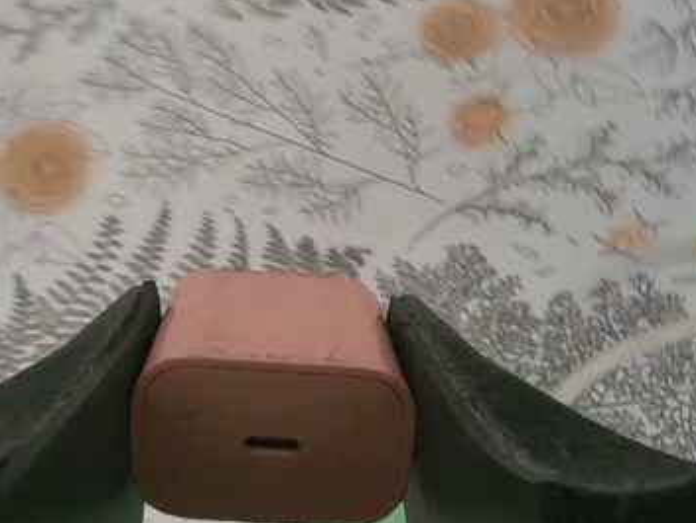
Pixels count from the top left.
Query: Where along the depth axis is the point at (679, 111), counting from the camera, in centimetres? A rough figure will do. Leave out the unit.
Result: 29
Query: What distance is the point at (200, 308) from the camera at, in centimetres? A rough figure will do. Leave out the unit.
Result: 13
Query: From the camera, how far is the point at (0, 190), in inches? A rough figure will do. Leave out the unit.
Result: 12
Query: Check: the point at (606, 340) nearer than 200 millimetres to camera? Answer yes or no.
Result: no
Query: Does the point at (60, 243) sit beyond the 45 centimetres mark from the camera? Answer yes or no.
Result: no
